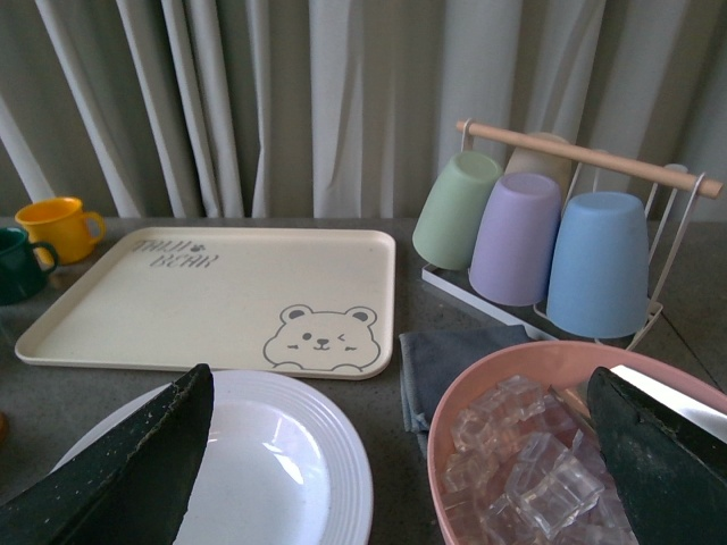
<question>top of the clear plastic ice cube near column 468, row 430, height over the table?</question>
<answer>about 77 mm</answer>
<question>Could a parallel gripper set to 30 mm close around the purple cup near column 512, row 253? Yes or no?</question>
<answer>no</answer>
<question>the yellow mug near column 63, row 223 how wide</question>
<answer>about 93 mm</answer>
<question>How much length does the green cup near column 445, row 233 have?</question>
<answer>about 120 mm</answer>
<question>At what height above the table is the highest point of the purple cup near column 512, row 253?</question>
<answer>about 159 mm</answer>
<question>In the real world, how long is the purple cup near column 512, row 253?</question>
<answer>about 118 mm</answer>
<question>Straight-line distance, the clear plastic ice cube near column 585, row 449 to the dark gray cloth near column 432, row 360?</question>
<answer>about 153 mm</answer>
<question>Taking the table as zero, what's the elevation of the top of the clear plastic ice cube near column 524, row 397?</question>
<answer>about 78 mm</answer>
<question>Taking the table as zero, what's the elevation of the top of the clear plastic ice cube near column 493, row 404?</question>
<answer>about 75 mm</answer>
